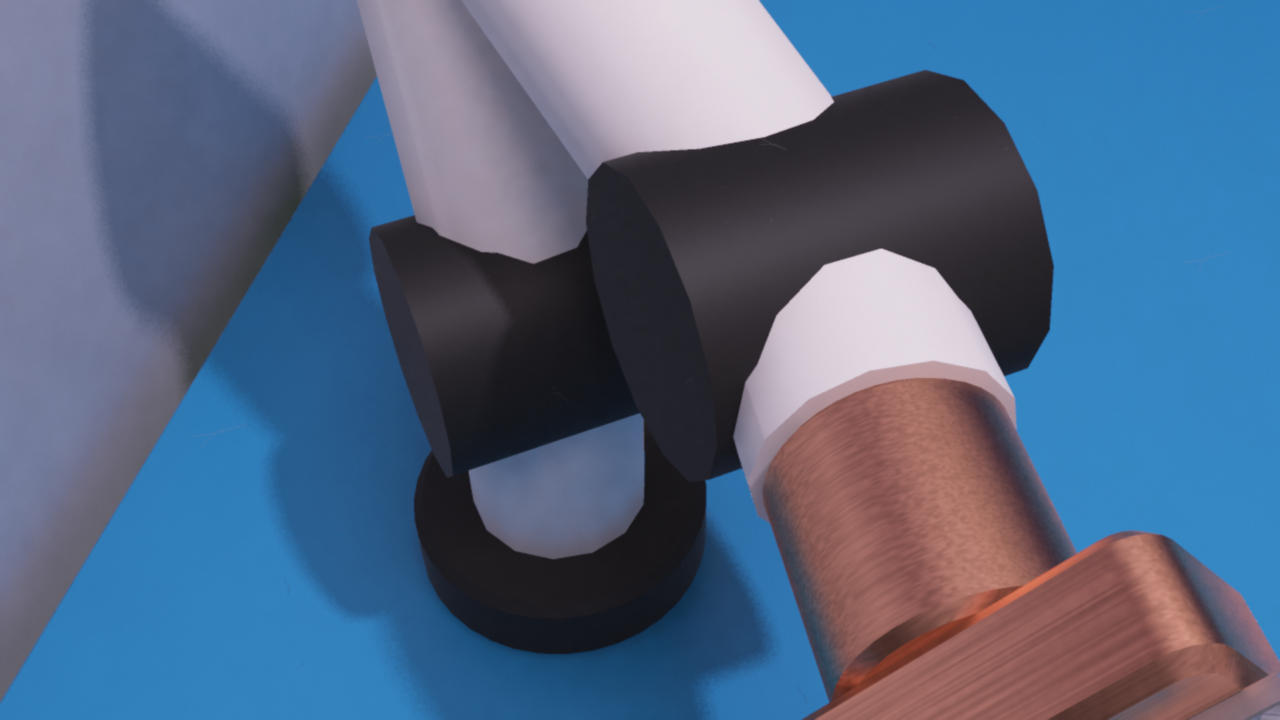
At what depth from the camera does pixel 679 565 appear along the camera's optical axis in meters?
0.599

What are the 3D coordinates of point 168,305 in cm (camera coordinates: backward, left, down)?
(-71.7, 22.9, -2.6)

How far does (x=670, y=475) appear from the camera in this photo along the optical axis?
2.045ft

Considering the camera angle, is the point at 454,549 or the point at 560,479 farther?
the point at 454,549

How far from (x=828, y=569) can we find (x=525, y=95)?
0.213 m

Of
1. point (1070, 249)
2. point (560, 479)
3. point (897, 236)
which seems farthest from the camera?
point (1070, 249)

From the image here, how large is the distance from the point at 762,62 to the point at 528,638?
281 mm

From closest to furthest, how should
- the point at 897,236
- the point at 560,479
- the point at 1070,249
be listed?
the point at 897,236 < the point at 560,479 < the point at 1070,249

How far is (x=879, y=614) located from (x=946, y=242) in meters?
0.113

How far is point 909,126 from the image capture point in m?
0.400

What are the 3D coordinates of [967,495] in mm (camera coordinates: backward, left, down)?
(-332, -74, 30)

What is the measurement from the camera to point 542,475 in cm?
55.5

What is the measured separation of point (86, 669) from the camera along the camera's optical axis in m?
0.606

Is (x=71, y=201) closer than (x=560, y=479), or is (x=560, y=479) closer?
(x=560, y=479)

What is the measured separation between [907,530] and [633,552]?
10.99 inches

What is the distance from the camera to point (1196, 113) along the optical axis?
833 millimetres

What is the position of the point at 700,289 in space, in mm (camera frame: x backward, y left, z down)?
(-371, -15, -18)

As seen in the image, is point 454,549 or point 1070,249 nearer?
point 454,549

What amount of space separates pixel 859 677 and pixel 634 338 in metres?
0.141

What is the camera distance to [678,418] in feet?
1.359

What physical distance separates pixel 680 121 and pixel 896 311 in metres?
0.082

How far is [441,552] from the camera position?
0.599 m

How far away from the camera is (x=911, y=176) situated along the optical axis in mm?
391
